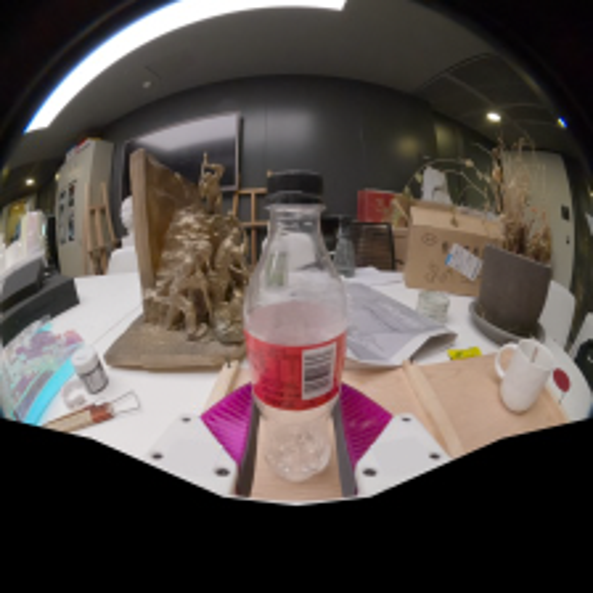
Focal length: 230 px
If I'm looking through this camera, how far away is the point at (199,390)? Answer: About 0.288m
If I'm looking through this camera, how far away is the point at (141,271)? Answer: About 0.383m
If I'm looking through this camera, how far away is the point at (207,361)? Answer: About 0.311m
If I'm looking through this camera, how far away is the point at (131,303)? Answer: About 0.595m
If I'm looking through this camera, how far away is the point at (493,321)? Answer: About 0.376m
If I'm looking through this camera, how far away is the point at (287,485)? Answer: About 0.161m
